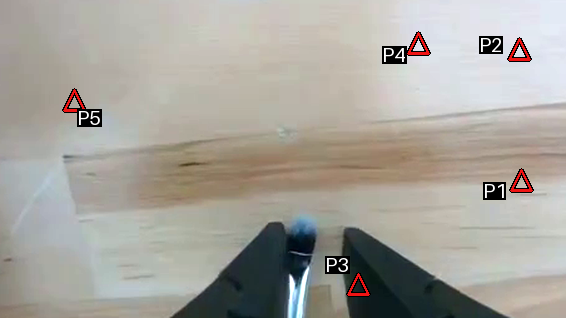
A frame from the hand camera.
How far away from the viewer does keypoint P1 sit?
10.0 centimeters
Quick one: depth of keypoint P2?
9.4 centimeters
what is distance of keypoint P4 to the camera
9.6 centimeters
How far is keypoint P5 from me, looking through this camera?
10.7 centimeters
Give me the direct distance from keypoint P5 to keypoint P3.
8.5 centimeters
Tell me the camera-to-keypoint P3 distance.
8.7 centimeters
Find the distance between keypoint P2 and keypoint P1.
3.2 centimeters
